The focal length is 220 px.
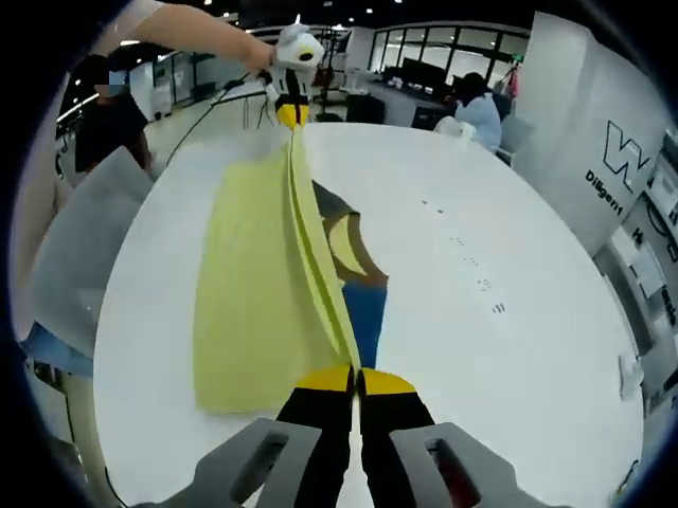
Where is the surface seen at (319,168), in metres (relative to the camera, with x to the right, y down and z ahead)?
(-0.064, -0.193, 0.416)

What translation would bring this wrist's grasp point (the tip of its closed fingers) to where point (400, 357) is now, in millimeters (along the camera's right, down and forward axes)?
(39, 38, 83)

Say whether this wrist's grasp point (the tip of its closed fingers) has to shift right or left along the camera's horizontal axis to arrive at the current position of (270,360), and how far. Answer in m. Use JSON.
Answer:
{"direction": "left", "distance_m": 0.086}

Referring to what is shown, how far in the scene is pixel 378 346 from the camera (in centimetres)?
21.5

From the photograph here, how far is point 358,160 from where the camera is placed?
0.458 metres

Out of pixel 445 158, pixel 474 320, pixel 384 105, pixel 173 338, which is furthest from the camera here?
pixel 384 105

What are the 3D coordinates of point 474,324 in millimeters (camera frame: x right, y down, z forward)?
(151, 73, 241)

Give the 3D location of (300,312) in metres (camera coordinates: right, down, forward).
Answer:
(-0.051, 0.048, 0.219)

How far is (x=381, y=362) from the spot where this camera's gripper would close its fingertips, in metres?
0.089

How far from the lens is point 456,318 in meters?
0.245

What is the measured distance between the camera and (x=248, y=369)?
17.6 centimetres

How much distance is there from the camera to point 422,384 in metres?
0.193

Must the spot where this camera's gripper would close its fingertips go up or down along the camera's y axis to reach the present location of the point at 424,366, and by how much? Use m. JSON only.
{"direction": "down", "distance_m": 0.049}

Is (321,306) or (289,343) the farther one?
(321,306)

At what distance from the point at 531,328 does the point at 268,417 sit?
349mm

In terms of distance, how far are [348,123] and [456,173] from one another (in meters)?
0.390

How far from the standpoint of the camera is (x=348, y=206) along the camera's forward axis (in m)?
0.340

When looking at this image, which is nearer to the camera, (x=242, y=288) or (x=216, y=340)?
(x=216, y=340)

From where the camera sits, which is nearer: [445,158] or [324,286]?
[324,286]

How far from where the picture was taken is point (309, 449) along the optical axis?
48 mm

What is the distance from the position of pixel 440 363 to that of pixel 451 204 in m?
0.308

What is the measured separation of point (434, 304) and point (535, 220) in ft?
1.509

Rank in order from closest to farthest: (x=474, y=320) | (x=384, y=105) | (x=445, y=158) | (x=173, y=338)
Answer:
(x=173, y=338) < (x=474, y=320) < (x=445, y=158) < (x=384, y=105)

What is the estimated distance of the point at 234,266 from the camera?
24.4 cm

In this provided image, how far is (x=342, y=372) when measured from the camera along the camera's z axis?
9.7 centimetres

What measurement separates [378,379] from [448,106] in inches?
91.77

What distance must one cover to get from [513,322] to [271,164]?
0.485 m
